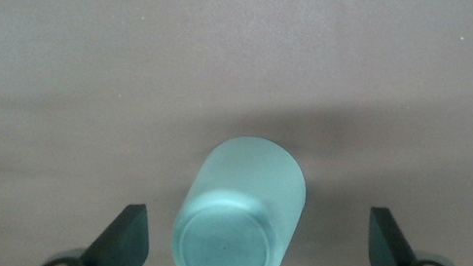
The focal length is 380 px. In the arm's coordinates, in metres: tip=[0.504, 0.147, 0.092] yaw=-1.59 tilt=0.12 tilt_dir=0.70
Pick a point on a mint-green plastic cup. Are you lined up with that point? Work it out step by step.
Mint-green plastic cup: at (239, 213)
Spot straight below the gripper: (265, 208)
Gap right in the image ≈ -0.011 m
Gap up in the image ≈ 0.000 m
Image right, in the arm's axes = (cos(yaw), sin(yaw)) = (cos(-1.59), sin(-1.59)) = (-0.019, -1.000)
Image up, in the arm's axes = (-sin(yaw), cos(yaw)) = (1.000, -0.019)
Move = gap right × image right + gap up × image up = -0.011 × (-0.019, -1.000) + 0.000 × (1.000, -0.019) = (0.000, 0.011) m
Goal = tip + move = (0.504, 0.147) + (0.000, 0.011) = (0.504, 0.158) m
Distance to move = √(0.000² + 0.011²) = 0.011 m
Lined up (within 0.02 m)? 0.011 < 0.02, so yes
